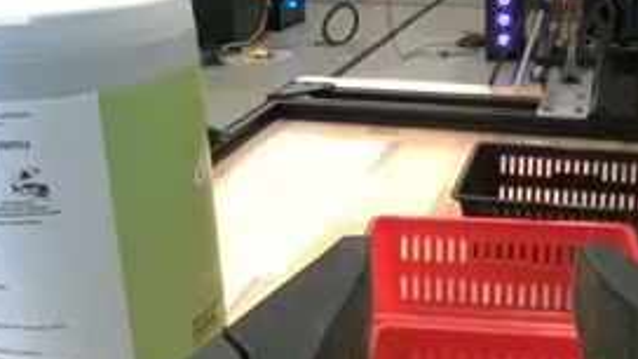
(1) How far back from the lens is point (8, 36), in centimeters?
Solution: 24.6
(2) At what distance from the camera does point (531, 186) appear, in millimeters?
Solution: 542
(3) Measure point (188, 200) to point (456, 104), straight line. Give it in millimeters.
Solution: 496
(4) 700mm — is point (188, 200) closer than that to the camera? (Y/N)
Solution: Y.
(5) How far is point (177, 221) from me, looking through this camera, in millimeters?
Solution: 305
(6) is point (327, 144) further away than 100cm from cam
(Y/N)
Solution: N.
